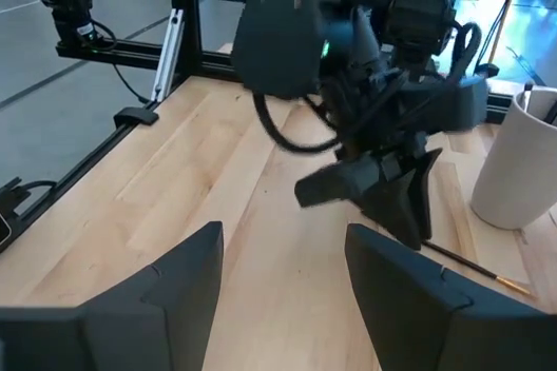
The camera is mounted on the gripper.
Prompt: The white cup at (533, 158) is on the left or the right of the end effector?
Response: From what I can see, right.

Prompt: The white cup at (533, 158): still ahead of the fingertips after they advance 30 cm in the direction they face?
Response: no

